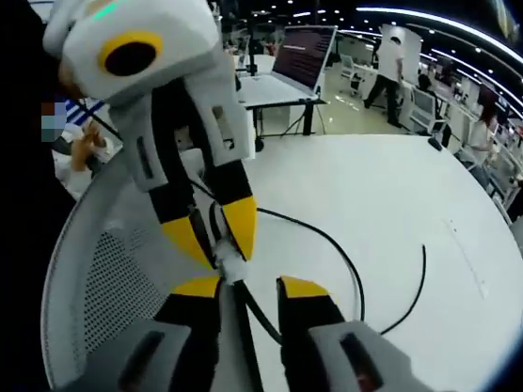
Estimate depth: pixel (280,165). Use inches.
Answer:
21 in
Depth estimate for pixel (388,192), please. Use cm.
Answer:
46 cm
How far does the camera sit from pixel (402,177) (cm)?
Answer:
52 cm
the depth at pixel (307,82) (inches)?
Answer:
21 in
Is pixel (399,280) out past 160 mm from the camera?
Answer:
yes
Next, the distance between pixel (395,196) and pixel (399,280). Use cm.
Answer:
25 cm
